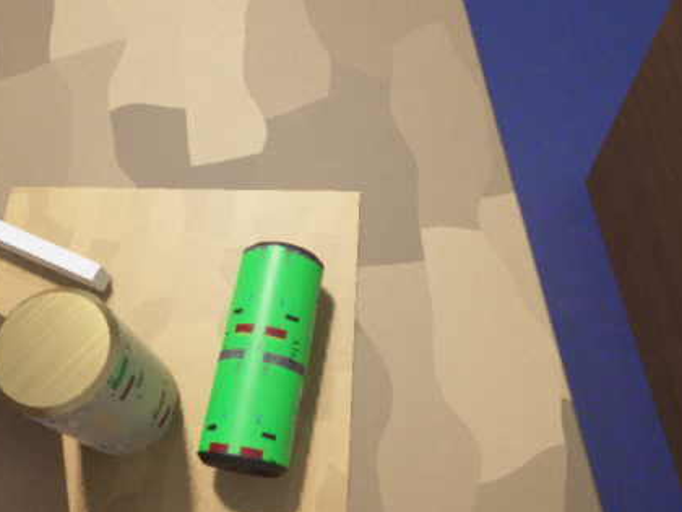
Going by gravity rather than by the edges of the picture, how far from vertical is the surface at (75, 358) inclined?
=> 90 deg
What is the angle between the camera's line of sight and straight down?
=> 23 deg
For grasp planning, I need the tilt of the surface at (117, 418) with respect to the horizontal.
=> 90 deg
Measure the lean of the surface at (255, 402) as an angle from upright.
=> 77 deg
